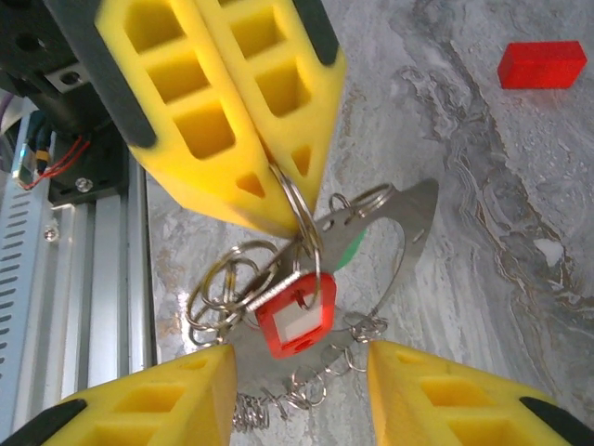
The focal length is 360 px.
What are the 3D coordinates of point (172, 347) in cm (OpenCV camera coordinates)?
(-8.8, 8.7, 25.2)

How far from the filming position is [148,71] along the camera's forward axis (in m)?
0.073

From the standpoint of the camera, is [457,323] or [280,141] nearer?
[280,141]

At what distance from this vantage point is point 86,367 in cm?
25.2

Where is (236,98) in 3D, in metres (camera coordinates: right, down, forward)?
(-0.013, -0.027, 0.077)

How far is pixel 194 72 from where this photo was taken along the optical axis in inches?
3.05

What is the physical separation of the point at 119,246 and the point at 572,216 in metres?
0.358

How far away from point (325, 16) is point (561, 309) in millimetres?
256

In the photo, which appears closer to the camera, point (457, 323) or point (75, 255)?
point (457, 323)

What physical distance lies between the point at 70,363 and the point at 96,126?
214 mm

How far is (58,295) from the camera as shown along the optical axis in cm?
28.1

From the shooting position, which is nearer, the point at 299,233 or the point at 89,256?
the point at 299,233

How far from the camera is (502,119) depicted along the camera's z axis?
32.6 cm

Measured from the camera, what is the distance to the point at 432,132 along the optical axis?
0.326m

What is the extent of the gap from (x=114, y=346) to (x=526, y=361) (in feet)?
0.912

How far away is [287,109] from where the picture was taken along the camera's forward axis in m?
0.088

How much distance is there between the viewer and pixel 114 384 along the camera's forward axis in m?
0.072

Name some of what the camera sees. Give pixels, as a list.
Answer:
- red-and-white key [295,315]
- green key [350,249]
- fine silvery keyring chain [297,391]
- silver crescent plate [408,224]
- thin metal split ring [299,212]
